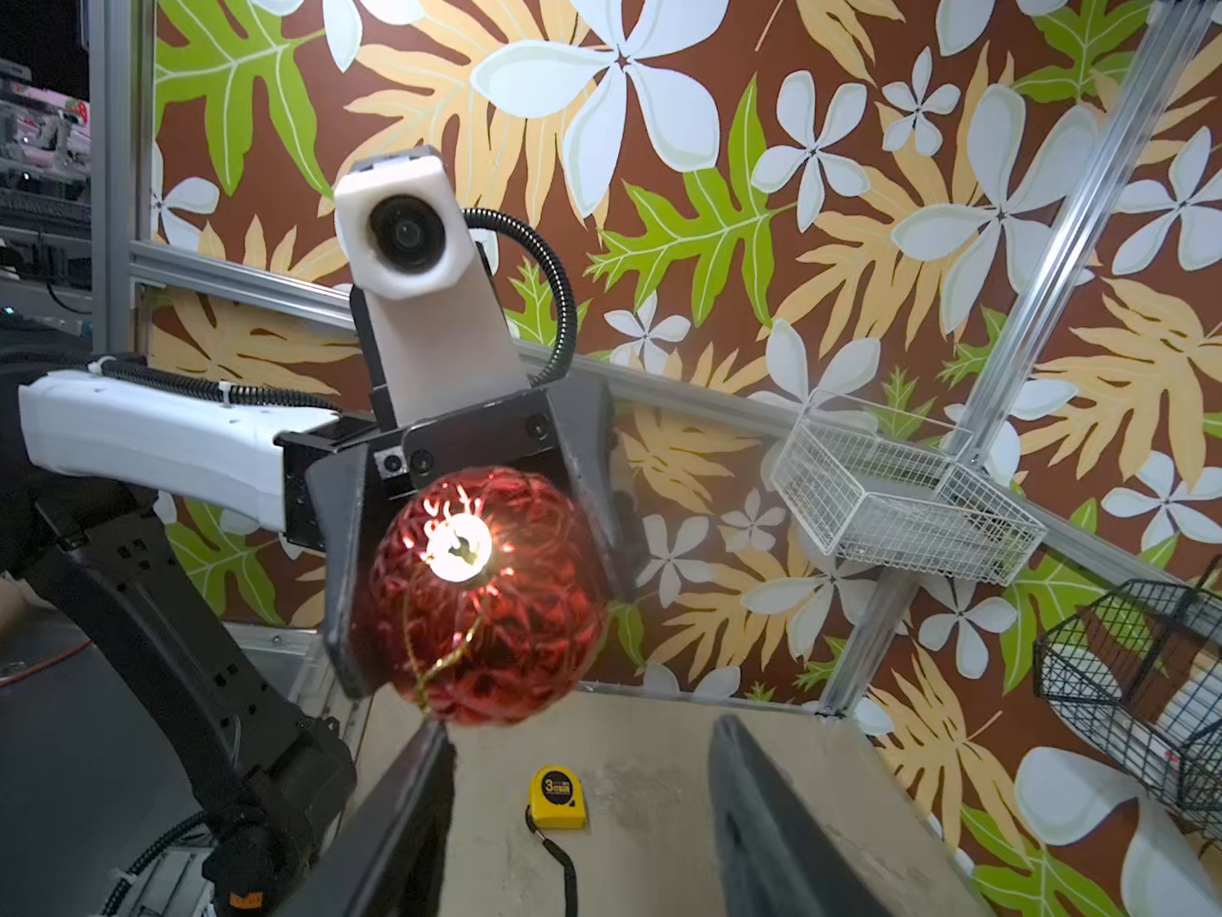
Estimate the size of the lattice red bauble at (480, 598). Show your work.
True size ≈ 5.0 cm
Opposite edges: (377, 638), (597, 554)
Size in the image = √((597 − 377)² + (638 − 554)²) = 235 px
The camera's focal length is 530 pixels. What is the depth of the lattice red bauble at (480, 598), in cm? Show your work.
Distance from the camera = focal length × true size / size in the image = 530 × 5.0 / 235 = 11.3 cm
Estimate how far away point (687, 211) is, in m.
0.590
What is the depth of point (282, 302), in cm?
54.2
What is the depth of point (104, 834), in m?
0.440
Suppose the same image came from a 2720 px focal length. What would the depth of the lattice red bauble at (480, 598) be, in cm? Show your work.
Distance from the camera = focal length × true size / size in the image = 2720 × 5.0 / 235 = 57.9 cm
